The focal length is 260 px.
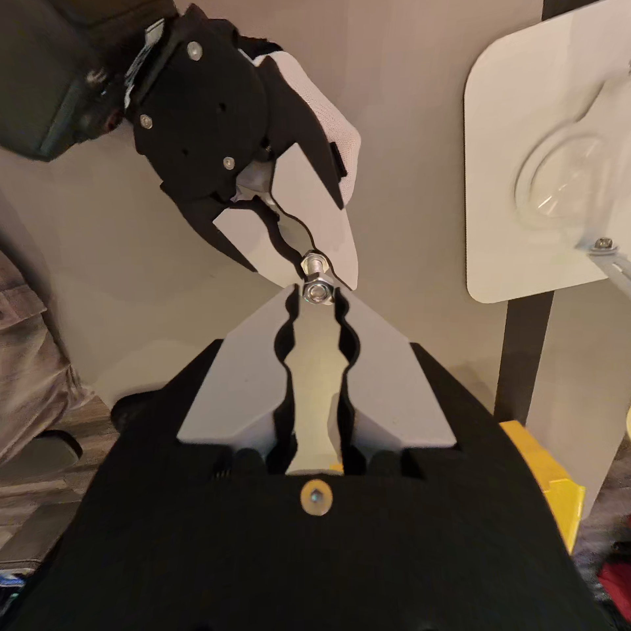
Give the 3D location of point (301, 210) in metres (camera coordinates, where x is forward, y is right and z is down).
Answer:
(0.149, -0.008, -0.059)

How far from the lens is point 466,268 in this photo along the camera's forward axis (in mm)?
284

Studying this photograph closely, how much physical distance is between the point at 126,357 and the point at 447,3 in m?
0.49

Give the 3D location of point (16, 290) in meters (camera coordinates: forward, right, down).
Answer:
(0.269, -0.304, -0.025)

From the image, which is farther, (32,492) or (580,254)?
(32,492)

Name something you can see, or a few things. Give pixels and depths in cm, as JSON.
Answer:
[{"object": "nut", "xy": [317, 293], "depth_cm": 14.5}]

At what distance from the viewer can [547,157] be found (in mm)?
228

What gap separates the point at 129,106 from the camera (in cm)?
12.8

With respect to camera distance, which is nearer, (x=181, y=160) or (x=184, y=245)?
(x=181, y=160)

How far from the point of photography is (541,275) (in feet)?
0.93

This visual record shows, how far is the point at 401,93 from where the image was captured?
0.22 m

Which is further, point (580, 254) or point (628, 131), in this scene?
point (580, 254)

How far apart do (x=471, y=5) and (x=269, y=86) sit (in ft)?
0.64

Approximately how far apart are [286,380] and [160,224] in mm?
274

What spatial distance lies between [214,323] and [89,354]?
18.9 cm

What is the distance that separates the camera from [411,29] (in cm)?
20.1

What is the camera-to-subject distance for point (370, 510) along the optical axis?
0.157ft

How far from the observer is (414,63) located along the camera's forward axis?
210 mm
